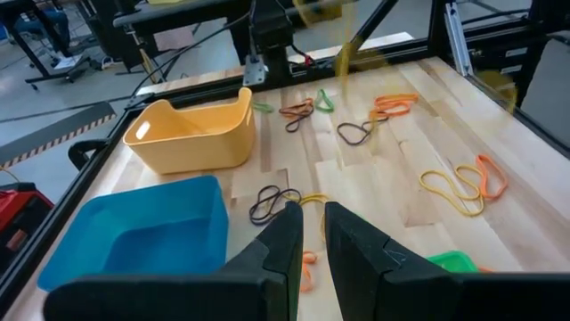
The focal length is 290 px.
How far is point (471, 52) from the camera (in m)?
0.638
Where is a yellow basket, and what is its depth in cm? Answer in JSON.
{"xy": [197, 138], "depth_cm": 42.5}
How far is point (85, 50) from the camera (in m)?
4.302
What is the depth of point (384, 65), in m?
0.651
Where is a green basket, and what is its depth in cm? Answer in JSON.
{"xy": [454, 259], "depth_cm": 24.4}
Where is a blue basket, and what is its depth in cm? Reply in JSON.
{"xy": [151, 231], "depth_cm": 40.4}
